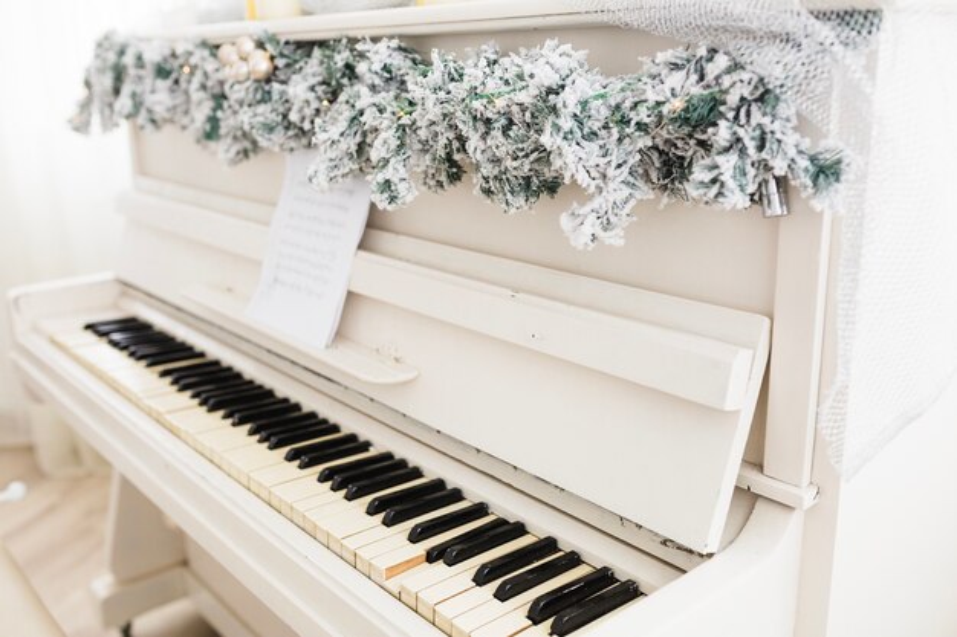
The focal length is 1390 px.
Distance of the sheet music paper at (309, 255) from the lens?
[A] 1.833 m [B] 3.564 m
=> [A]
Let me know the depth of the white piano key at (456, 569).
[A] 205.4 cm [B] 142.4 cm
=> [B]
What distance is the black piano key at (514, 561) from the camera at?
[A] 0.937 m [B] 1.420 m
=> [B]
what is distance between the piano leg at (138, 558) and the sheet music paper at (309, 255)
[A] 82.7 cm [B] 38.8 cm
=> [A]
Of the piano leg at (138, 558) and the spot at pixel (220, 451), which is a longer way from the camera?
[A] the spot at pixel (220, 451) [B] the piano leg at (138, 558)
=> [B]
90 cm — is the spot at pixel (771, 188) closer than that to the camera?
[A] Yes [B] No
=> [B]
